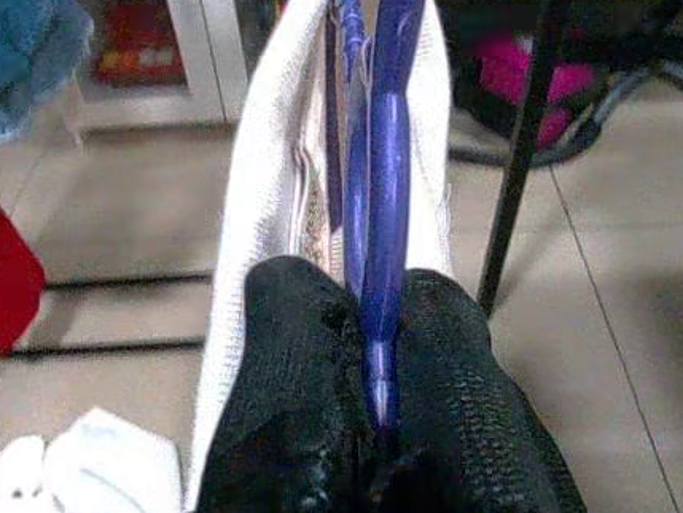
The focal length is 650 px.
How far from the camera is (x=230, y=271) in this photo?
0.390 ft

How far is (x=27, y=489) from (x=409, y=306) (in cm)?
92.0

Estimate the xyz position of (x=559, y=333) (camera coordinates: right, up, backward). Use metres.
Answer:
(0.328, -0.116, -0.998)

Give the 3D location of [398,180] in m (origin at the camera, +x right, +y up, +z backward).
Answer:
(0.007, 0.009, -0.080)

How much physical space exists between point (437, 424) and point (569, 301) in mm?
1031

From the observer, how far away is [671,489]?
85.6 cm

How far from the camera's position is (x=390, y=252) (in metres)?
0.080

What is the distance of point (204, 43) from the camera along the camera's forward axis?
3.907 ft

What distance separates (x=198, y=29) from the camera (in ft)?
3.830

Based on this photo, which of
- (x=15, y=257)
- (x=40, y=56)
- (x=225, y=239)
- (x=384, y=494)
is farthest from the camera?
(x=15, y=257)

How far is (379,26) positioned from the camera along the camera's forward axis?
2.86 inches

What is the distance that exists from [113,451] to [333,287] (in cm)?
88.8

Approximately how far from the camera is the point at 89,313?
108.9cm

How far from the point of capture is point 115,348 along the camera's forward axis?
102.5 cm

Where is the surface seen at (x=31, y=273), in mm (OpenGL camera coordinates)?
(-481, -26, -968)

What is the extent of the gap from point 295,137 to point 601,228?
1.085 meters

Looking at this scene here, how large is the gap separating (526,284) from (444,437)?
1041 millimetres

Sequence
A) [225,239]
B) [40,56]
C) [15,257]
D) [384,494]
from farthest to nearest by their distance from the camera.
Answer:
1. [15,257]
2. [40,56]
3. [225,239]
4. [384,494]

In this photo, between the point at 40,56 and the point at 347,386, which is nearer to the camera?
the point at 347,386

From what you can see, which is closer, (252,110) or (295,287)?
(295,287)

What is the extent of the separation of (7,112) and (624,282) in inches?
36.08

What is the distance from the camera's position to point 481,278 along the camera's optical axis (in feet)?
3.192

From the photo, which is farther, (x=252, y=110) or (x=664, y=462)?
(x=664, y=462)
